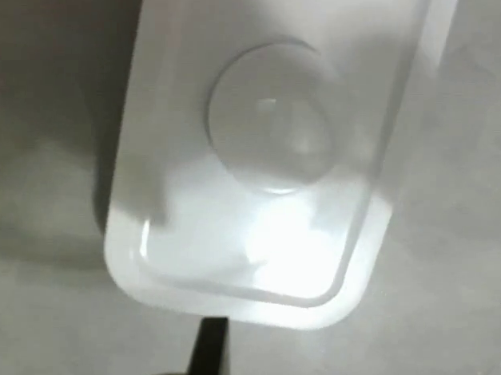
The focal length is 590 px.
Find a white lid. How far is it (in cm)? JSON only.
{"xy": [284, 69], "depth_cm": 23.5}
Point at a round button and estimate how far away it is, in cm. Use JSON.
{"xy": [277, 104], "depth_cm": 23.9}
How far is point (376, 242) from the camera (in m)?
0.254
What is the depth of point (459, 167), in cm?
26.3
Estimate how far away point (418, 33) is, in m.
0.218
